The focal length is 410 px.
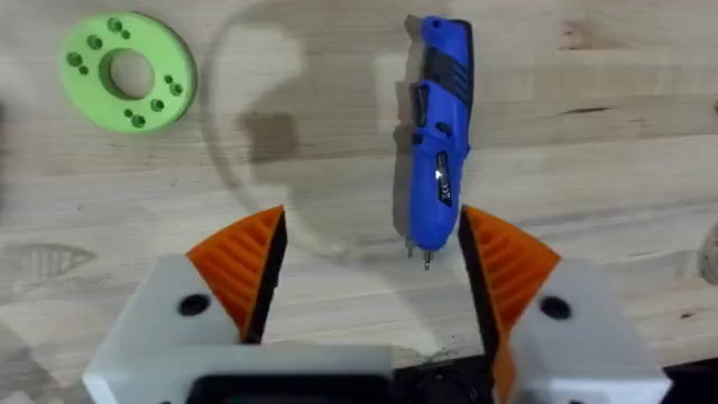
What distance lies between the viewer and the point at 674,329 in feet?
1.76

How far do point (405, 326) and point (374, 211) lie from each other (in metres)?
0.14

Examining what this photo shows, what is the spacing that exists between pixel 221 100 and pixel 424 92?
17.0 cm

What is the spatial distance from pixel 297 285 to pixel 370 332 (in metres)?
0.10

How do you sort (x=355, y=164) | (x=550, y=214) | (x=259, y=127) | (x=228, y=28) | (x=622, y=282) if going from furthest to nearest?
(x=622, y=282) > (x=550, y=214) > (x=355, y=164) > (x=259, y=127) > (x=228, y=28)

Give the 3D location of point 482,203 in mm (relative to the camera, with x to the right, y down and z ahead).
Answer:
(123, 9, 422)

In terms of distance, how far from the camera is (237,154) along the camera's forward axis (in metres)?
0.36

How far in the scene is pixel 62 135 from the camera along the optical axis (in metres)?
0.32

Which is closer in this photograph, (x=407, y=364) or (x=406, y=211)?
(x=406, y=211)

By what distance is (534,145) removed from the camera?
0.41m

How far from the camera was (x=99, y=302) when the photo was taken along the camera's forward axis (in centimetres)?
36.9

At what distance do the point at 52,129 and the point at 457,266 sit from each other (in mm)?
385

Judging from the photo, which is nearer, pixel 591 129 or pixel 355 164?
pixel 355 164

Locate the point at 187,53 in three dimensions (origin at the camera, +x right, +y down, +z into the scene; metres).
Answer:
(-0.136, -0.110, 0.318)

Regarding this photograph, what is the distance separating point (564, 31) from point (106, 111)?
0.40 metres

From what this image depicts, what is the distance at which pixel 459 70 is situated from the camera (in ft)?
1.11

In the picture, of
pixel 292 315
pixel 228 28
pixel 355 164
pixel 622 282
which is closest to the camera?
pixel 228 28

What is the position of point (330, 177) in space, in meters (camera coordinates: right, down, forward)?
(-0.031, -0.016, 0.380)

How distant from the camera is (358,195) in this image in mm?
391

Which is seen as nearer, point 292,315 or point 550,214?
point 292,315

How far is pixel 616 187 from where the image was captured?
45.2 cm

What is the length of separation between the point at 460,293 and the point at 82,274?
36.5cm

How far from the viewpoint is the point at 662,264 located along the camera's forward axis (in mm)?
499
